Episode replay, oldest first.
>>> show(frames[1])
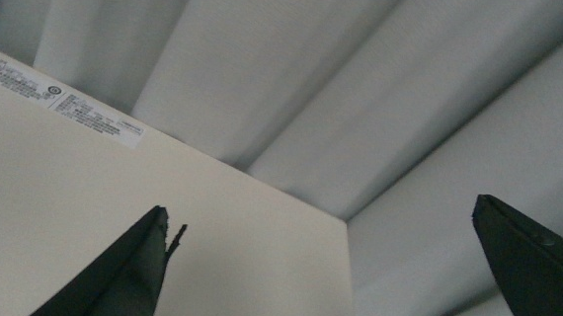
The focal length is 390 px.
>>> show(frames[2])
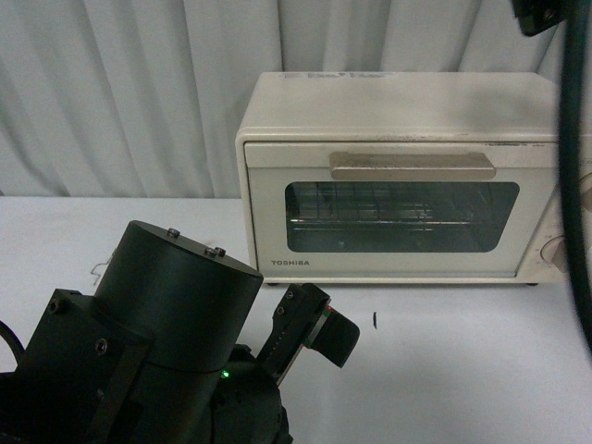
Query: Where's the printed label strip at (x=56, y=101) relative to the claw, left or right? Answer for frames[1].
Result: left
